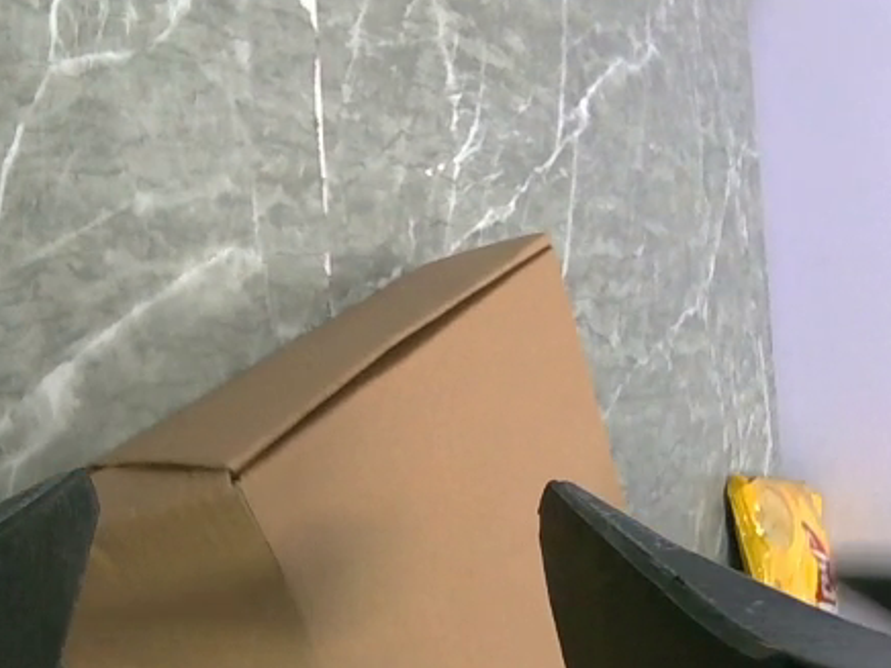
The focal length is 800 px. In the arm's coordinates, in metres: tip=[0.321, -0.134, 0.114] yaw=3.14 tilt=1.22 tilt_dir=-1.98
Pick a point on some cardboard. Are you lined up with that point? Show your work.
Cardboard: at (313, 654)
Spot straight below the gripper: (141, 499)
Error right in the image ~ 0.037 m
Error up in the image ~ -0.036 m
Image right, in the arm's axes = (cos(yaw), sin(yaw)) = (cos(3.14), sin(3.14)) = (-1.000, 0.002)
Image up, in the arm's axes = (-sin(yaw), cos(yaw)) = (-0.002, -1.000)
Move = error right * image right + error up * image up = 0.037 * (-1.000, 0.002) + (-0.036) * (-0.002, -1.000) = (-0.037, 0.036) m
Goal = tip + move = (0.321, -0.134) + (-0.037, 0.036) = (0.284, -0.098) m
Distance to move = sqrt((-0.037)**2 + 0.036**2) = 0.052 m
Lined up (within 0.02 m)? 0.052 >= 0.02, so no
